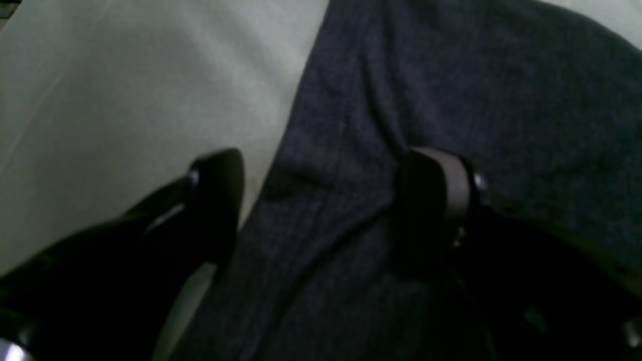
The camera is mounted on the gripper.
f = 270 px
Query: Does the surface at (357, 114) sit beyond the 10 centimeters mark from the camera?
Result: Yes
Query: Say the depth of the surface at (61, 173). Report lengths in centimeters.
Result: 12.9 centimeters.
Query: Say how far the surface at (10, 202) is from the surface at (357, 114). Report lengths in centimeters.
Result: I get 17.0 centimeters.
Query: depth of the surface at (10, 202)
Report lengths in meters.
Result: Close to 0.126 meters.
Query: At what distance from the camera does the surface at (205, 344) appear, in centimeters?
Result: 8.8 centimeters or so.
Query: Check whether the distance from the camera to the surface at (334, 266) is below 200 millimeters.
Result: Yes
